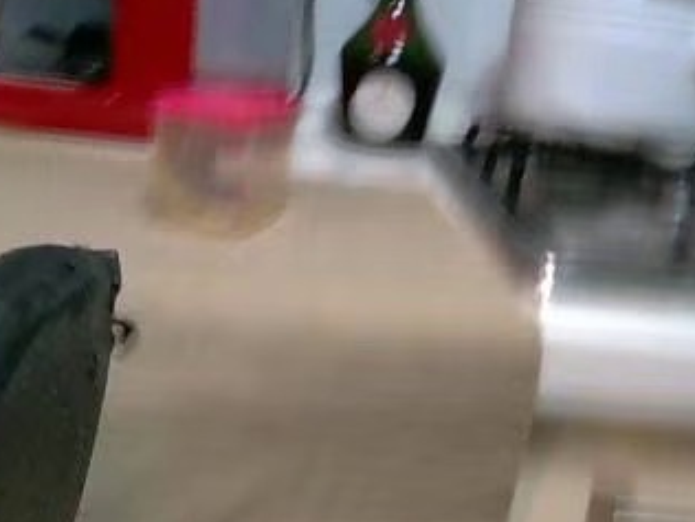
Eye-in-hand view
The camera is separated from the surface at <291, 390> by 36.7 cm.
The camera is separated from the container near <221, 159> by 46.4 cm.
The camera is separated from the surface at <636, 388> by 38.7 cm.
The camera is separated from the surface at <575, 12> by 67.7 cm.
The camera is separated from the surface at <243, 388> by 36.6 cm.
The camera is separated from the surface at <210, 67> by 68.6 cm.
